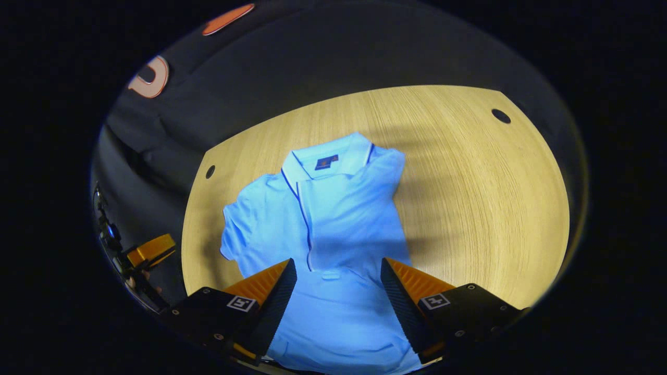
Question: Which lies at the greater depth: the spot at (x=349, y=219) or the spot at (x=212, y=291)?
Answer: the spot at (x=349, y=219)

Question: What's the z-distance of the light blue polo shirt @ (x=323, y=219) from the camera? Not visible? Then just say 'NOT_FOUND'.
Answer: 22.9 centimetres

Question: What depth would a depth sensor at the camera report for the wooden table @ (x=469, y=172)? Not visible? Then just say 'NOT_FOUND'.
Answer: 19.1 centimetres

